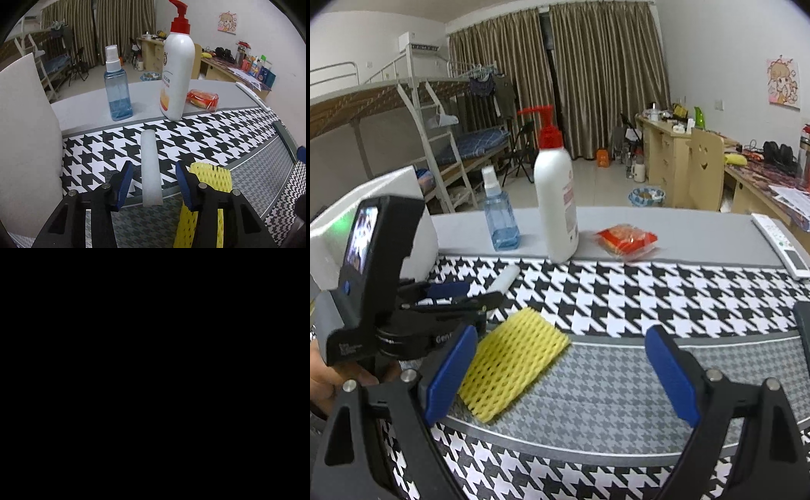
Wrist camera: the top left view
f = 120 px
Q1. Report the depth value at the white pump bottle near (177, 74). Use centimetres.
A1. 14.6 cm

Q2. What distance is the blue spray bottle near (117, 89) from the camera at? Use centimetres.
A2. 16.8 cm

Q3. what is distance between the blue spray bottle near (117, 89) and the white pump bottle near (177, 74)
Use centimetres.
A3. 9.2 cm

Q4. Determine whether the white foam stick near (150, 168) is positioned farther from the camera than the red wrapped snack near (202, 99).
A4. no

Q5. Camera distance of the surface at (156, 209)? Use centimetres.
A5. 11.5 cm

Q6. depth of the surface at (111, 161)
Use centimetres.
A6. 15.4 cm

